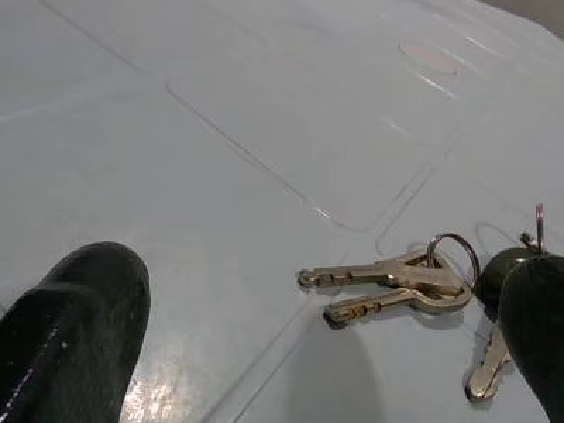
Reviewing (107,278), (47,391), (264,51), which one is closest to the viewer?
(47,391)

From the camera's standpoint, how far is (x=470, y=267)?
0.20 m

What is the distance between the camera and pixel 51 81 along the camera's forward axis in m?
0.20

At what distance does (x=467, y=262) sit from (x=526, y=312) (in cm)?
10.9

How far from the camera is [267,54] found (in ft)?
1.03

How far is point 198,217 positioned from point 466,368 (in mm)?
87

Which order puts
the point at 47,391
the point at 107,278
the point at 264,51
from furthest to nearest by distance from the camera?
the point at 264,51 > the point at 107,278 > the point at 47,391

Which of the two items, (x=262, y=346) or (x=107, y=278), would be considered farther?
(x=262, y=346)

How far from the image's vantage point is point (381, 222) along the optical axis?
20.3 cm

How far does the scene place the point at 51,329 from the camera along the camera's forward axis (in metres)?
0.07

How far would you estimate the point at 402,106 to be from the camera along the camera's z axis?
0.32m

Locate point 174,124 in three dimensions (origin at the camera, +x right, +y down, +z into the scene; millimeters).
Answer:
(-39, -31, 209)

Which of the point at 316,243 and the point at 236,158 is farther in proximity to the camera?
the point at 236,158

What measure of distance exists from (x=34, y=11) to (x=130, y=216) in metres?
0.14

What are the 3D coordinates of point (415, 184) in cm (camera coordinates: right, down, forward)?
(5.6, -1.1, 24.1)

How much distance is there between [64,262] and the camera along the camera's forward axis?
3.42 inches

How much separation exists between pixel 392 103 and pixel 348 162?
0.10 metres

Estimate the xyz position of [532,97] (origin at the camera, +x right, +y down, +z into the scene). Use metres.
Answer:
(0.201, -0.091, 0.456)

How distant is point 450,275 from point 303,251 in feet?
0.16

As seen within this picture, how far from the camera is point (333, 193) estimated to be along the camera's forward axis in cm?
20.8

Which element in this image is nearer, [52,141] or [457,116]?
[52,141]

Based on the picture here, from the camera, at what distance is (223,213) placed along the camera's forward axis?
0.17 meters

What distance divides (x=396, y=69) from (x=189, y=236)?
0.862ft
